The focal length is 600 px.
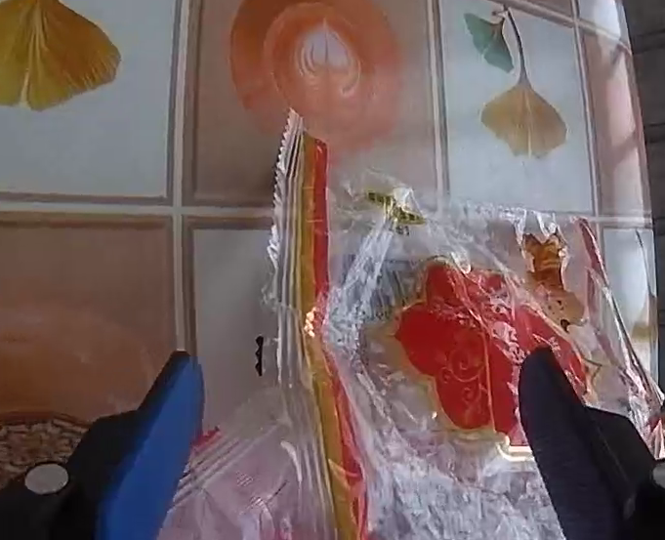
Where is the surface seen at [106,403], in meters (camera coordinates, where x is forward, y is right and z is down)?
(0.151, -0.060, 0.037)

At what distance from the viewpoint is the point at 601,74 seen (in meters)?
0.28

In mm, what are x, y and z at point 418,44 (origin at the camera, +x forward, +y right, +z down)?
(210, 31, -83)

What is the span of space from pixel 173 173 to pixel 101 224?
2.5 cm

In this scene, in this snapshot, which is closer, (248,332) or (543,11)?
(248,332)

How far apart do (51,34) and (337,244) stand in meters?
0.11

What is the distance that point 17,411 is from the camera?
13.8 centimetres

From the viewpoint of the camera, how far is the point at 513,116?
0.24m

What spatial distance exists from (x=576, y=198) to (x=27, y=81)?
0.748 ft

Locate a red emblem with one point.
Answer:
(461, 353)

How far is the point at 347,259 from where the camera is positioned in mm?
188

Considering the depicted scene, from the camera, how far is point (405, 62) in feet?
0.68

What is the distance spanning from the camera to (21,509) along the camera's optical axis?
71 millimetres

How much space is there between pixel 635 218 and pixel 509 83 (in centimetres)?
11.1

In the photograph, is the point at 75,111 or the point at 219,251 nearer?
the point at 75,111

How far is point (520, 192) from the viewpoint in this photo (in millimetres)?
238

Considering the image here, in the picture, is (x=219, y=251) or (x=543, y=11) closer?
(x=219, y=251)

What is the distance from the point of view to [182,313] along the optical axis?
0.535ft
